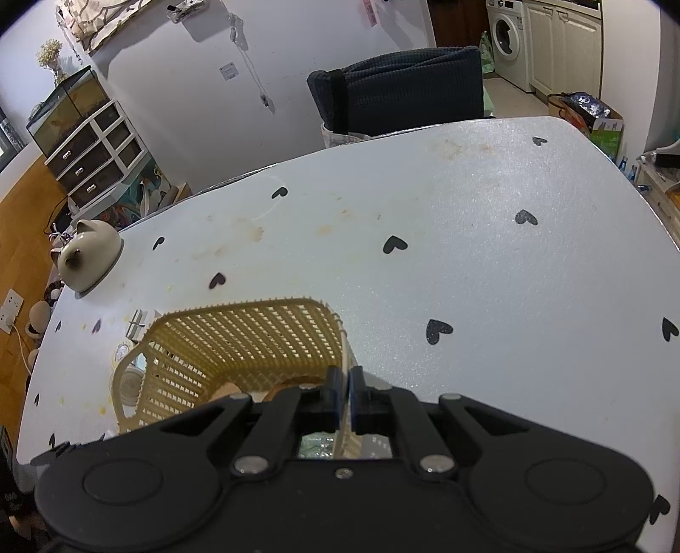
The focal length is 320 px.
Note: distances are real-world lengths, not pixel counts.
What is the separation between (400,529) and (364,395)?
59 mm

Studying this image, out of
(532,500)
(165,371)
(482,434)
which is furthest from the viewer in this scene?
(165,371)

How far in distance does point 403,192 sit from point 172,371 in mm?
345

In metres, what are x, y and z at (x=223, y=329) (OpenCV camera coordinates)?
(-0.104, 0.029, 0.254)

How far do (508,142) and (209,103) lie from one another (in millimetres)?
1023

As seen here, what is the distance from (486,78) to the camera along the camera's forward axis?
2135mm

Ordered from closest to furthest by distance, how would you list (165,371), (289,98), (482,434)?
(482,434) → (165,371) → (289,98)

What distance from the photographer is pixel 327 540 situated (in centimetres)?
3.8

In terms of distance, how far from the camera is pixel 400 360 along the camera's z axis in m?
0.27

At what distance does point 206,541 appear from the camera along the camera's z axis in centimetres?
3.5

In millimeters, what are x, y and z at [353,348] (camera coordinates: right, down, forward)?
(7, 49, 293)

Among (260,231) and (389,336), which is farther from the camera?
(260,231)

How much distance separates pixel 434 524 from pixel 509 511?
0.01 metres

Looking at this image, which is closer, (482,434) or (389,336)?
(482,434)

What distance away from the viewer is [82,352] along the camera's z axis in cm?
42.1

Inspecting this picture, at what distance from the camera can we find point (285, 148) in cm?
110.2

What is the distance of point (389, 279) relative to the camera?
32.6cm

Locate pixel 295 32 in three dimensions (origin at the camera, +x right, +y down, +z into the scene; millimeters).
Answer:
(-163, -841, 740)

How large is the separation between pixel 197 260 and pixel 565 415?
497 millimetres

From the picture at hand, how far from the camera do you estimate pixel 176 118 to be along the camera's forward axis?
0.94 meters

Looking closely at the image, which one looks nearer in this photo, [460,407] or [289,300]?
[460,407]

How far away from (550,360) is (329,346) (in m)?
0.19

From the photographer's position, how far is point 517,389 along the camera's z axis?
22.6 centimetres
